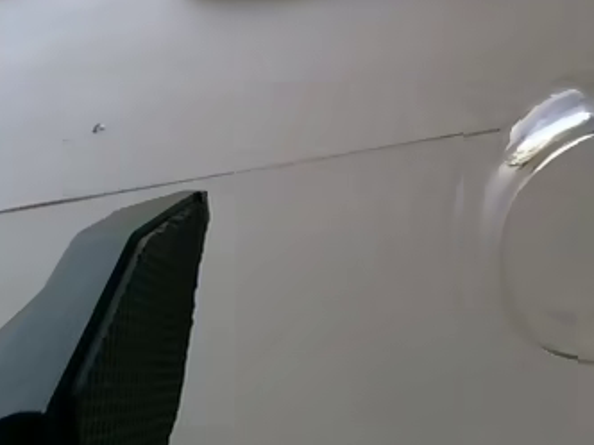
Prompt: How far off is the point at x=424, y=106 from whoever took this picture, in millimeters?
Response: Somewhere near 278 mm.

Prompt: Identify the one closer to the camera: the point at x=215, y=172 or the point at x=224, y=99.
Response: The point at x=215, y=172 is nearer the lens.

Prompt: Which has more distance from the camera: the point at x=54, y=213 or the point at x=355, y=256?
Response: That would be the point at x=54, y=213.

Prompt: camera-to-point at x=194, y=111 minus camera-to-point at x=401, y=168, in millimeters?
Response: Looks like 58 mm.

Prompt: Measure how far the point at x=54, y=213 and the point at x=224, y=99 are from each other. In millimeters, please.
Response: ~88 mm

Prompt: Can you measure the point at x=424, y=106 to the point at x=401, y=168, in millimeters?
Response: 42 mm or so.

